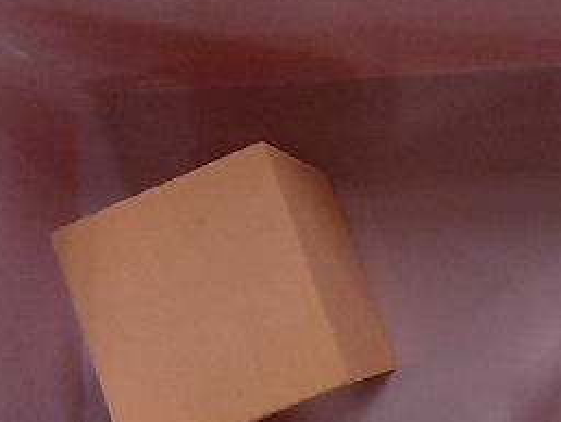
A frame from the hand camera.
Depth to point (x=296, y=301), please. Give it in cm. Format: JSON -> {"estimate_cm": 25.0}
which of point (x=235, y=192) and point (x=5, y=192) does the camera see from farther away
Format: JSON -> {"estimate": "point (x=5, y=192)"}
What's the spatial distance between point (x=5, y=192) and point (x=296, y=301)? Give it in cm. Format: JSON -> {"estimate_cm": 10.1}
